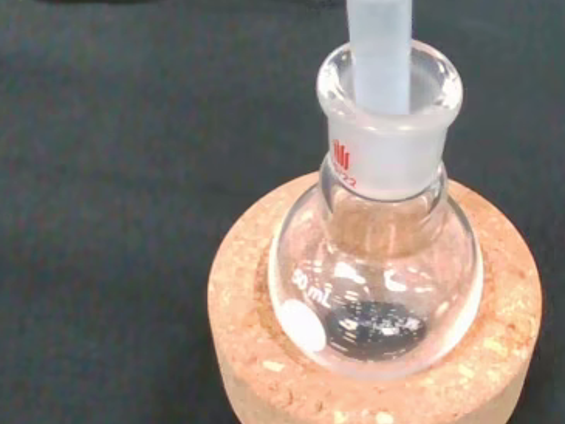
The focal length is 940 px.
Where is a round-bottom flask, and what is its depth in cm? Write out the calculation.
Location: (376, 279)
Opposite edges: (287, 216), (459, 208)
Apparent size = sqrt((459 - 287)**2 + (216 - 208)**2) = 172 px
True size ~ 3.8 cm
Distance from the camera = focal length * true size / apparent size = 940 * 3.8 / 172 = 20.8 cm
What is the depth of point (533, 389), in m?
0.24
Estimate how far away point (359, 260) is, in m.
0.20
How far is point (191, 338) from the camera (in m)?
0.25
